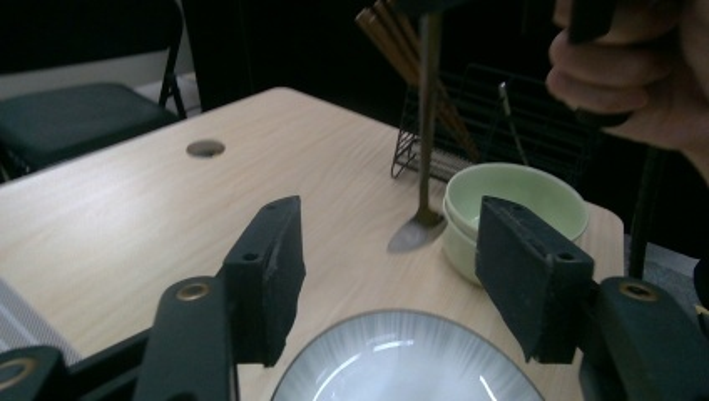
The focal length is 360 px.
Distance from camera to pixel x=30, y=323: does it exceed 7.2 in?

Yes

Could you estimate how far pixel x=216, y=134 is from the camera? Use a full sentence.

Pixel x=216, y=134 lies at roughly 21 in from the camera.

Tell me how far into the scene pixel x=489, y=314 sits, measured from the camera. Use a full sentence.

The photo places pixel x=489, y=314 at a depth of 13 in.

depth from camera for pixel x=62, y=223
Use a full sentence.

Looking through the camera, pixel x=62, y=223 is about 14 in away.

